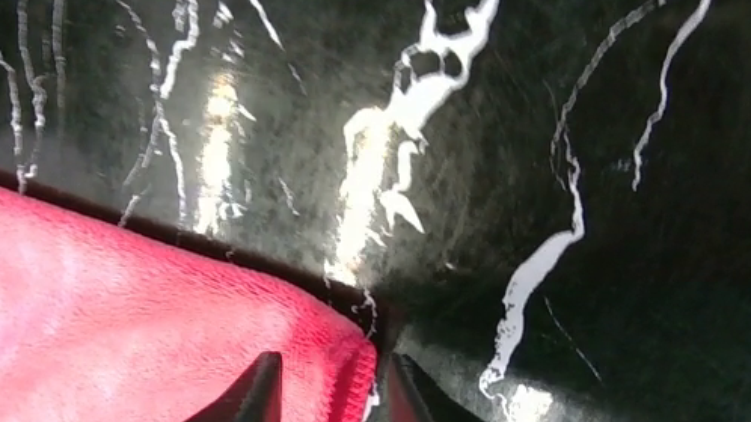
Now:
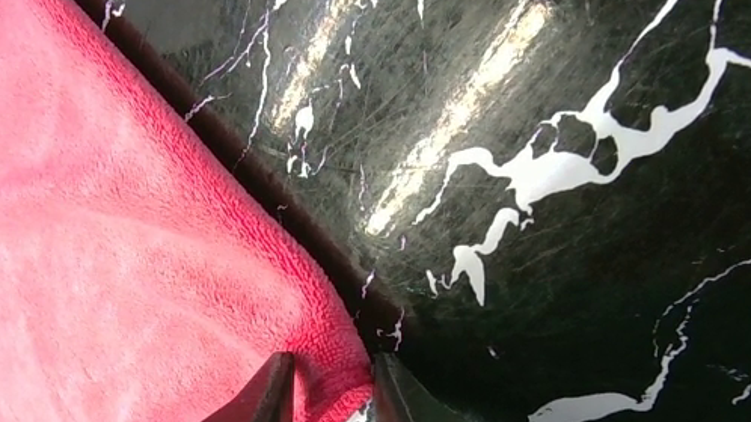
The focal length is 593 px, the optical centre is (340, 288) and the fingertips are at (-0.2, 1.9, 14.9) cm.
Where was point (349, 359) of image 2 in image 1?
[342, 330]
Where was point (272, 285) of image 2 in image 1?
[248, 315]
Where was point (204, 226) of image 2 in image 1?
[170, 295]
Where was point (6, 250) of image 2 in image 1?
out of view
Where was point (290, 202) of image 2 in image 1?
[235, 245]
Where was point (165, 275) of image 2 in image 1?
[150, 370]
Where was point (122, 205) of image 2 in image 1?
[90, 321]
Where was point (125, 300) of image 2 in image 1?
out of view
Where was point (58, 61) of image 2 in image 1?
out of view
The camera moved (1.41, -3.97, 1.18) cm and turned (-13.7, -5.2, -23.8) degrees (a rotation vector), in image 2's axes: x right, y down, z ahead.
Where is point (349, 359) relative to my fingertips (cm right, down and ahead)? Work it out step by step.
Match in image 1: (342, 330)
Lens distortion: small
Corrected for the turn = (342, 330) rotated by (13.7, 5.2, 23.8) degrees = (407, 200)
Parallax in y = 200 - 359 = -159 px
Pixels from centre = 200 - 288 = -88 px
Depth = (focal length * move down - pixels from centre * move ahead) / parallax = (593 * (-3.97) - (-88) * 1.18) / (-159) = (-2354.21 - (-103.84)) / (-159) = -2250.37 / (-159) = 14.2 cm
Right of the camera = (x - centre x) * depth / focal length = (349 - 340) * 14.2 / 593 = 0.2 cm
Down from the camera = (y - centre y) * depth / focal length = (359 - 288) * 14.2 / 593 = 1.7 cm
From the fingertips = (right, down, depth) - fingertips = (0.2, 1.7, 14.2) - (-0.2, 1.9, 14.9) = (0.4, -0.2, -0.7) cm
Is that point where the fingertips would close? yes
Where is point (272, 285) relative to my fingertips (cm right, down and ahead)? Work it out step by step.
Match in image 1: (248, 315)
Lens distortion: small
Corrected for the turn = (248, 315) rotated by (13.7, 5.2, 23.8) degrees = (326, 147)
Parallax in y = 147 - 285 = -138 px
Pixels from centre = 147 - 288 = -141 px
Depth = (focal length * move down - pixels from centre * move ahead) / parallax = (593 * (-3.97) - (-141) * 1.18) / (-138) = (-2354.21 - (-166.38)) / (-138) = -2187.83 / (-138) = 15.9 cm
Right of the camera = (x - centre x) * depth / focal length = (272 - 340) * 15.9 / 593 = -1.8 cm
Down from the camera = (y - centre y) * depth / focal length = (285 - 288) * 15.9 / 593 = -0.1 cm
From the fingertips = (right, down, depth) - fingertips = (-1.8, -0.1, 15.9) - (-0.2, 1.9, 14.9) = (-1.6, -2.0, 1.0) cm
Is that point where the fingertips would close? no
